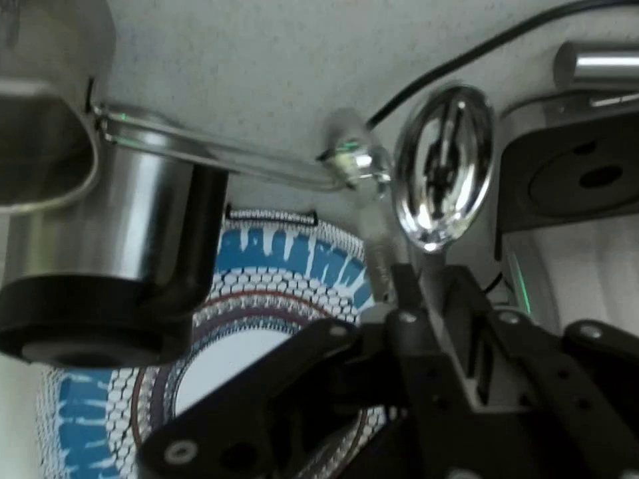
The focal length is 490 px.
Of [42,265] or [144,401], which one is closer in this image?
[42,265]

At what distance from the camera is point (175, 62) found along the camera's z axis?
1.116ft

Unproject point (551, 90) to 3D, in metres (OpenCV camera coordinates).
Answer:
(0.178, -0.114, 0.368)

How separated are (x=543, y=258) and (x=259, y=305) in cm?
30.4

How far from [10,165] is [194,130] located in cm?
13.3

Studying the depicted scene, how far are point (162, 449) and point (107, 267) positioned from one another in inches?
10.29

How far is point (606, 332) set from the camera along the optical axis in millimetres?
116

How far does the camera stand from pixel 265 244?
0.535m

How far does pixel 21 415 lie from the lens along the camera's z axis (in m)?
0.571

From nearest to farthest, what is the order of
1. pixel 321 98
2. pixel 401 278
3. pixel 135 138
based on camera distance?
pixel 401 278 < pixel 135 138 < pixel 321 98

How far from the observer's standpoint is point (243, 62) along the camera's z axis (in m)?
0.341

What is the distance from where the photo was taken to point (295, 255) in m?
0.551

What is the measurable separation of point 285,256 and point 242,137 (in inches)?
6.76

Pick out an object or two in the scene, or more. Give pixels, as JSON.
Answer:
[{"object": "shiny metal spoon", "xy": [444, 165]}]

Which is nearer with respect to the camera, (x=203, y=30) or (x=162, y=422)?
(x=203, y=30)

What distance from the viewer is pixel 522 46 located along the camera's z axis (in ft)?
1.091

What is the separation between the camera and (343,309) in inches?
22.29

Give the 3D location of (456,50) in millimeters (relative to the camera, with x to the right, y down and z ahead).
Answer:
(95, -131, 335)
